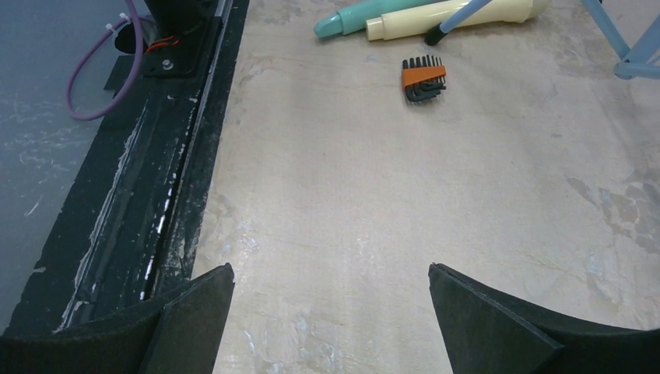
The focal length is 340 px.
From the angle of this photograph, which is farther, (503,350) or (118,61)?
(118,61)

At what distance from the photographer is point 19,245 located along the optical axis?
1.076 feet

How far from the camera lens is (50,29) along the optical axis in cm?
50.6

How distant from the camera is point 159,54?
0.452m

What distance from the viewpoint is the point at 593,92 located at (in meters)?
0.384

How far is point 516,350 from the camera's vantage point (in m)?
0.078

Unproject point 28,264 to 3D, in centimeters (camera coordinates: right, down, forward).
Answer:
(-29.2, 7.0, 31.7)

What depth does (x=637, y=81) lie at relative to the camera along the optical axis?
38.7 centimetres

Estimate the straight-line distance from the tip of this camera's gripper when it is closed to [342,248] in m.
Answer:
0.167

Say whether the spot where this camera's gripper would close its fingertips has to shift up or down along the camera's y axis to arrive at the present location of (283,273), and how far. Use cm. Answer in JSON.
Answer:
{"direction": "down", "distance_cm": 3.8}

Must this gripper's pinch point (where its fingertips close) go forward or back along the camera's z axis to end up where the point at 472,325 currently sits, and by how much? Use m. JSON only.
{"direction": "back", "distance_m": 0.044}

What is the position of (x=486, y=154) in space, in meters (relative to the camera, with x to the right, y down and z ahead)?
(0.158, -0.038, 0.352)

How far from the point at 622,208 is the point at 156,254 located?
0.441 meters

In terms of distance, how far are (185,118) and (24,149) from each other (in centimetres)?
18.8

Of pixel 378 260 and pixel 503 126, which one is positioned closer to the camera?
pixel 378 260

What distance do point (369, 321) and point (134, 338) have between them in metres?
0.231

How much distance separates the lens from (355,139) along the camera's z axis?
374 mm

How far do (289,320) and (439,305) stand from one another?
0.181 m

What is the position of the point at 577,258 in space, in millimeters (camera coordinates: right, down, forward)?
(211, 59, 292)

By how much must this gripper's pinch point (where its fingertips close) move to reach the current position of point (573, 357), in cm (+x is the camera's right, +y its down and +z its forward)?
(4.5, -0.6, -8.7)

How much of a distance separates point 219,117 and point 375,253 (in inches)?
9.78

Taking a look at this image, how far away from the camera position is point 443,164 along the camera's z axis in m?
0.350

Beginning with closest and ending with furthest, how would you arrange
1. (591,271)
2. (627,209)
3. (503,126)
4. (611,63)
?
1. (591,271)
2. (627,209)
3. (503,126)
4. (611,63)

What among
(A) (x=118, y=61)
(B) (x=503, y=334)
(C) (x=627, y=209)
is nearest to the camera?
(B) (x=503, y=334)

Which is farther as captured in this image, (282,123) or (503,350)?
(282,123)

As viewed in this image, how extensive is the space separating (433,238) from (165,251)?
0.836 ft

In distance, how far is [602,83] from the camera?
15.32 inches
